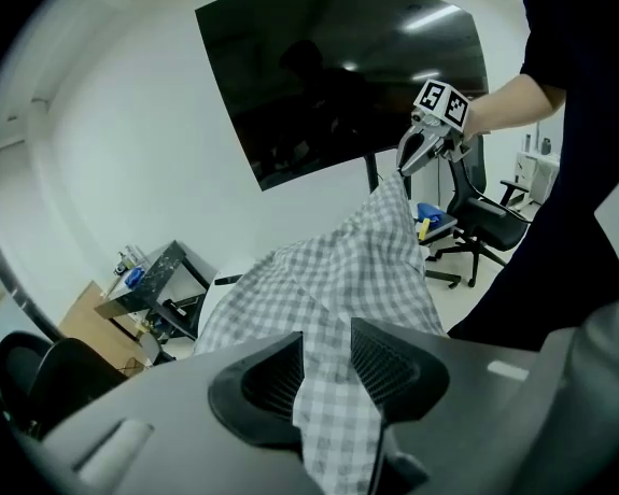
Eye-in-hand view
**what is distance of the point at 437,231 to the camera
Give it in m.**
0.632

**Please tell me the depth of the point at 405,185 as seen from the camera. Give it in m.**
0.749

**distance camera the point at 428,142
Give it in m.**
0.222

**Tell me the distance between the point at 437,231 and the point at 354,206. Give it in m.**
0.574

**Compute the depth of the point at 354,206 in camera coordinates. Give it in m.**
1.077

